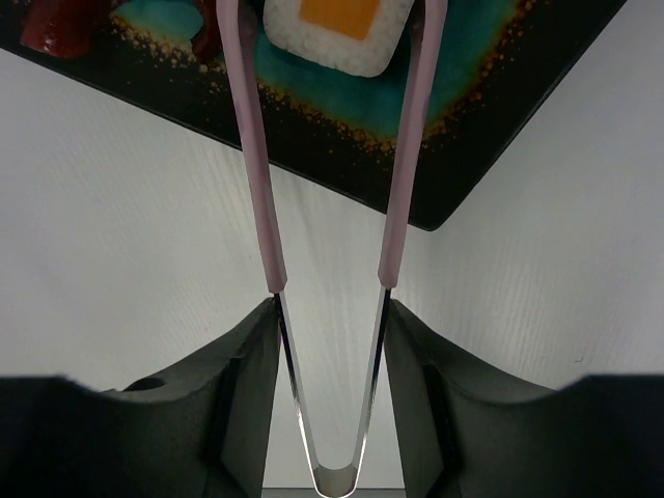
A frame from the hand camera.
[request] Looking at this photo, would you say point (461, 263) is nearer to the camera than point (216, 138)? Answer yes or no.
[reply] no
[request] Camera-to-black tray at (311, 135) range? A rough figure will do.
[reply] about 15 centimetres
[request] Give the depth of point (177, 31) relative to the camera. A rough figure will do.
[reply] about 13 centimetres
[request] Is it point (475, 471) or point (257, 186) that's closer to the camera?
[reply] point (475, 471)
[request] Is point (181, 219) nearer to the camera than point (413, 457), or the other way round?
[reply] point (413, 457)
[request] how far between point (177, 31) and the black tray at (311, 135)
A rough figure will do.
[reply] about 6 centimetres
